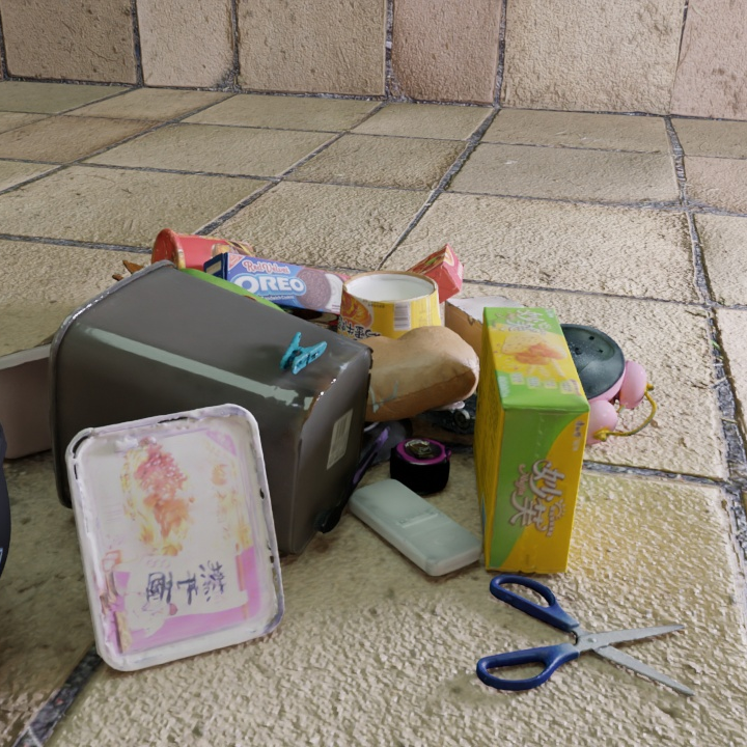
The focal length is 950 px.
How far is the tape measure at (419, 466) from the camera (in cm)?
88.9
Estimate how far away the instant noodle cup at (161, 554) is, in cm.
69.7
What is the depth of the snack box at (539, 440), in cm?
82.8
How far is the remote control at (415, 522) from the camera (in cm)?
81.5
